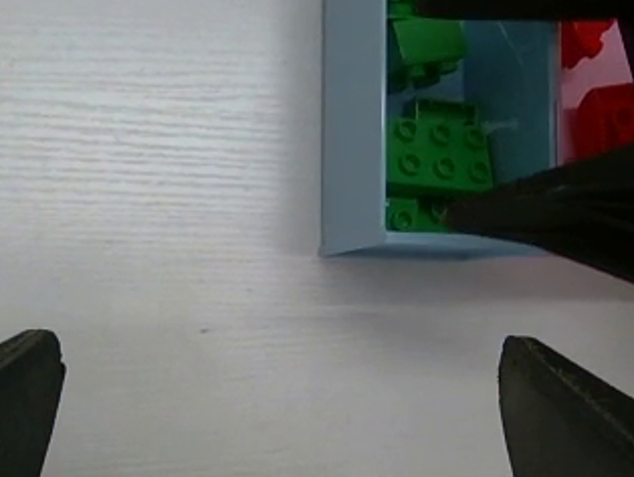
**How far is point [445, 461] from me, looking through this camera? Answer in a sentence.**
In this image, the depth of point [445, 461] is roughly 0.363 m.

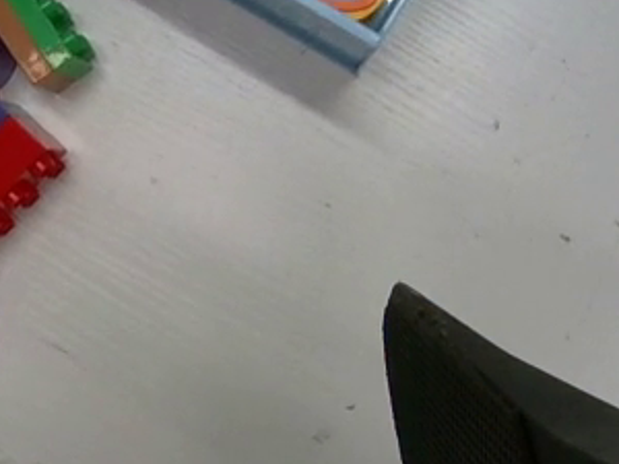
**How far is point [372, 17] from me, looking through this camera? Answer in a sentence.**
In this image, the depth of point [372, 17] is roughly 0.299 m.

